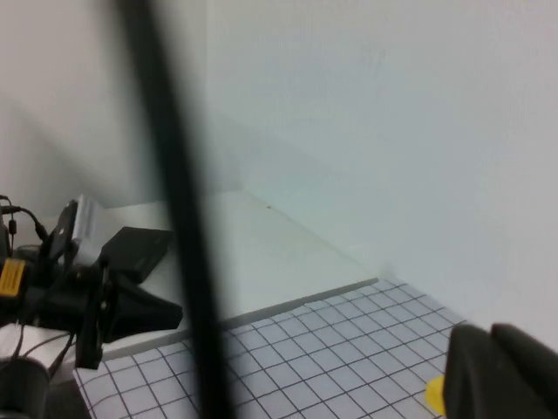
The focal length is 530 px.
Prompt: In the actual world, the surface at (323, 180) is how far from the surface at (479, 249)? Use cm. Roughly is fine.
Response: 41cm.

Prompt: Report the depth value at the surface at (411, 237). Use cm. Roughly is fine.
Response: 98cm.

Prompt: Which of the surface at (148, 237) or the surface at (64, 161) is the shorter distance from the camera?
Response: The surface at (148, 237).

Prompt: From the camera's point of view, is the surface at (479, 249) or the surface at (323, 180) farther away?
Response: The surface at (323, 180).

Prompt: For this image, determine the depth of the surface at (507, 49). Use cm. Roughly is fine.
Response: 76cm.

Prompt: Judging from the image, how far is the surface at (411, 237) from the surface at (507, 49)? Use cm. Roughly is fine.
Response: 37cm.

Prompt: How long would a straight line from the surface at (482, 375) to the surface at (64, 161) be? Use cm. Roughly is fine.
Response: 135cm.

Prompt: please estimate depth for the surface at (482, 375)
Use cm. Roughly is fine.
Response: 9cm.

